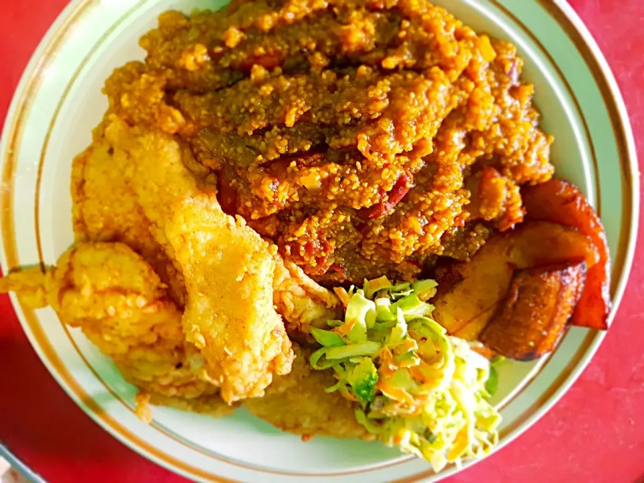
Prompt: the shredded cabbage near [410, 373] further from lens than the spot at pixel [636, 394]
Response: No.

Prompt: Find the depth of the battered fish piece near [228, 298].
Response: Roughly 10.0 in.

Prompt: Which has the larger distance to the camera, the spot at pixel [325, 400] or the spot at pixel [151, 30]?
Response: The spot at pixel [325, 400].

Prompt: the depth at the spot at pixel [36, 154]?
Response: Roughly 10.5 in.

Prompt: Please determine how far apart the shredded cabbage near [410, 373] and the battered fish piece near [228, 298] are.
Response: Roughly 3.2 in.

